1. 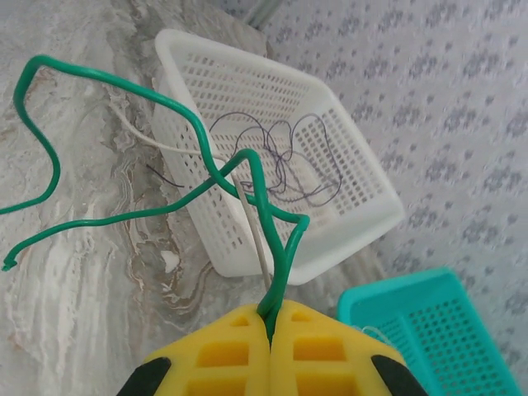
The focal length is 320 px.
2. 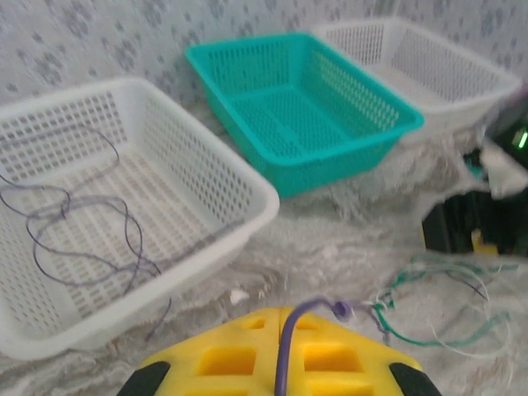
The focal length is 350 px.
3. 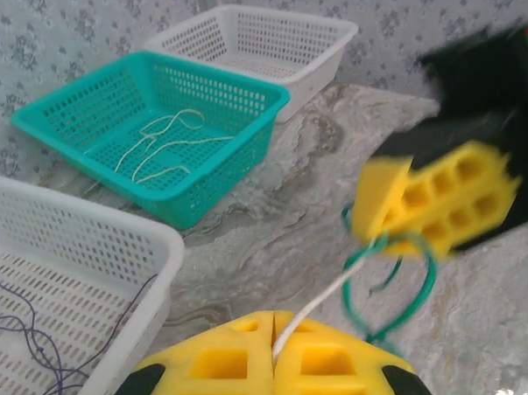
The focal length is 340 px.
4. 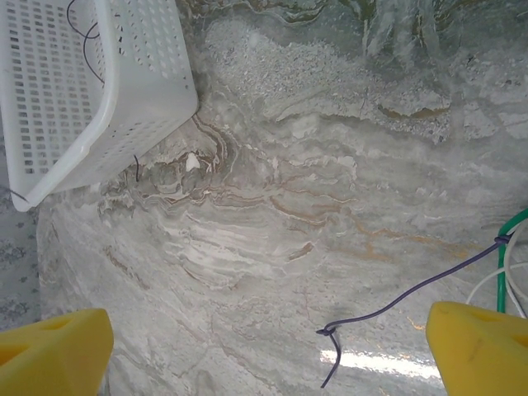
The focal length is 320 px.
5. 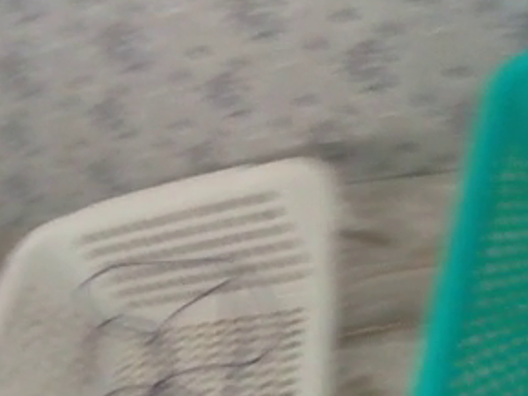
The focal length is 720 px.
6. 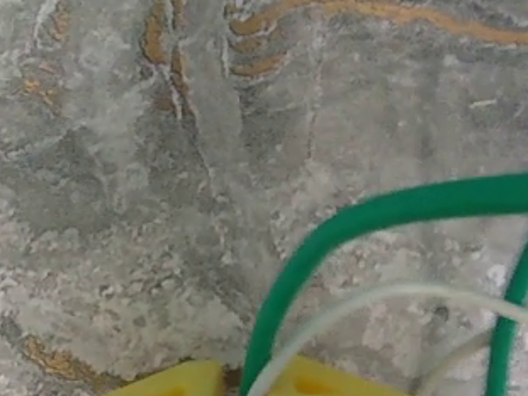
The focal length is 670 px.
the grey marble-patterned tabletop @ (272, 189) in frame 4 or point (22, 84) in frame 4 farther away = point (22, 84) in frame 4
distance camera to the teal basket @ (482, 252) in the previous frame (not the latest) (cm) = 36.8
